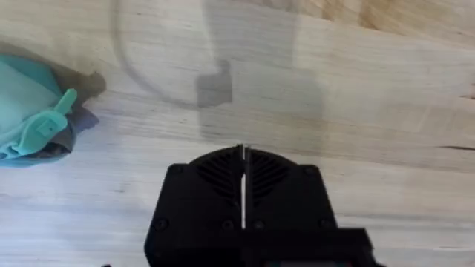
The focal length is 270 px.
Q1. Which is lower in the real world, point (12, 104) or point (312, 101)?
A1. Point (312, 101)

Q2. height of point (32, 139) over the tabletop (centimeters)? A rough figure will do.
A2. Roughly 8 cm

